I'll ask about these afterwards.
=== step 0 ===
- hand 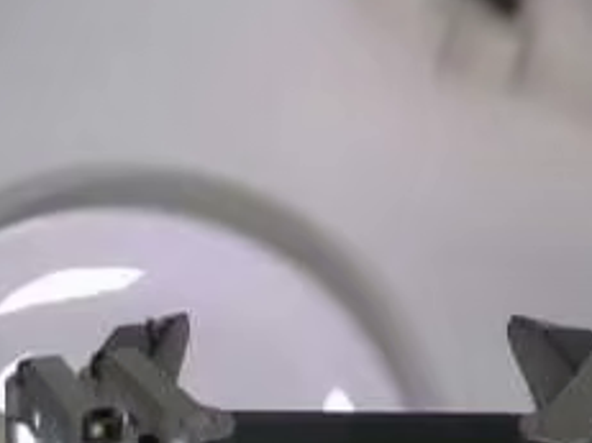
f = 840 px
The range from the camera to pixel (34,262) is 17 inches.
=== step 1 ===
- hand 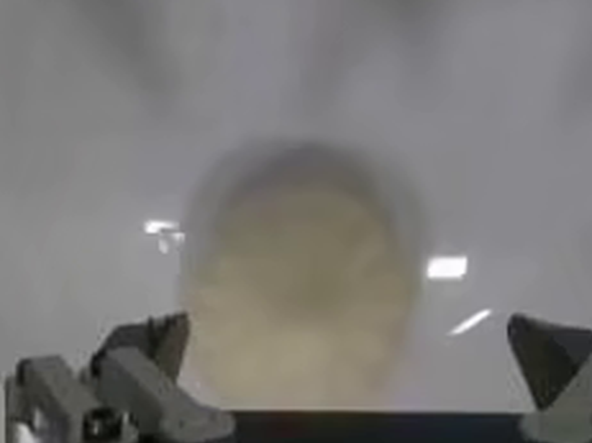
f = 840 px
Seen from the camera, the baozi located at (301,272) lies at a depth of 12 inches.
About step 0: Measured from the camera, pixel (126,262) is 17 inches away.
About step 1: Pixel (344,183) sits 12 inches from the camera.
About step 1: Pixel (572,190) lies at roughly 12 inches from the camera.
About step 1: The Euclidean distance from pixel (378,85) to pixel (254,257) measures 3 inches.
